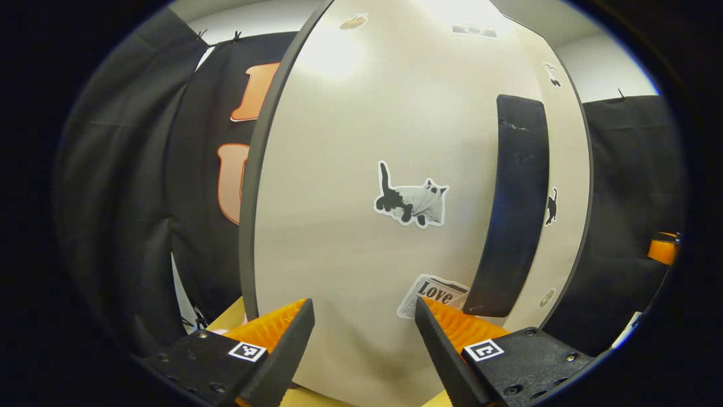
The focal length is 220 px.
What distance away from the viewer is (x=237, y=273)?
68.9 cm

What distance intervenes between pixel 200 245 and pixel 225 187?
0.308 m

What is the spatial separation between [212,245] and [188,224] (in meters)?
0.144

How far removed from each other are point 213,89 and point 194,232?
2.204 feet

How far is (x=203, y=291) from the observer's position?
0.656 metres

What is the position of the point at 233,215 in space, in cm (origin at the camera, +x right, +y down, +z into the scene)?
(-45.9, 5.1, 65.8)

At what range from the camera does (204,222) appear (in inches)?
25.87

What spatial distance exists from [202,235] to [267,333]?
2.693 ft

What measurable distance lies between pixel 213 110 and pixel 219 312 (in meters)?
0.984

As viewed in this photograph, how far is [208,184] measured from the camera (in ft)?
2.102

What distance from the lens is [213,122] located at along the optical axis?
0.613 m

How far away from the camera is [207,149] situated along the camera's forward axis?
623 mm

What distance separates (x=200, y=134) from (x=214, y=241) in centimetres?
48.3

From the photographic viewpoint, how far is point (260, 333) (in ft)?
0.281

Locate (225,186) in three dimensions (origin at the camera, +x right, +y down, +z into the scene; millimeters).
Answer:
(-488, -67, 643)

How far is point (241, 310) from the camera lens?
588 millimetres

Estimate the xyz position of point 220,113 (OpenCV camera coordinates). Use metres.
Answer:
(-0.546, -0.388, 0.612)

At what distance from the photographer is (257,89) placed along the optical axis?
61.2 centimetres
